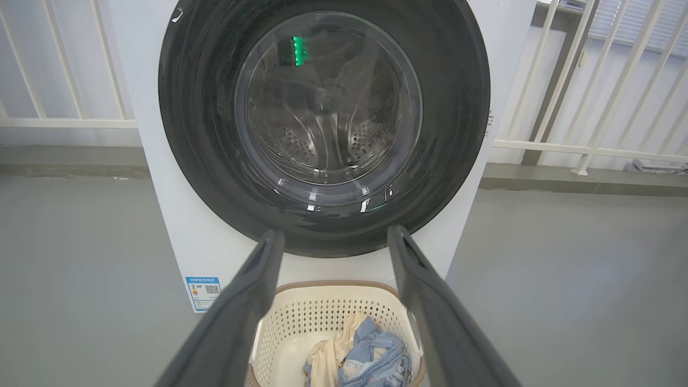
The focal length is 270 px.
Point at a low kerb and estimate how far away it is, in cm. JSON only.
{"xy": [580, 180], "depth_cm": 132.3}
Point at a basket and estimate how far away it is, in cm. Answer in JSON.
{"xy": [290, 323], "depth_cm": 54.1}
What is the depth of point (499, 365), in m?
0.060
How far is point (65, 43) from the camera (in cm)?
94.8
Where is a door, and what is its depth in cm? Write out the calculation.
Location: (457, 107)
Opposite edges: (164, 128), (485, 128)
Apparent size = 485 - 164 = 321 px
Actual size: about 46.2 cm
Depth = focal length * actual size / apparent size = 270 * 46.2 / 321 = 38.9 cm
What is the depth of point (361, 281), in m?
0.545
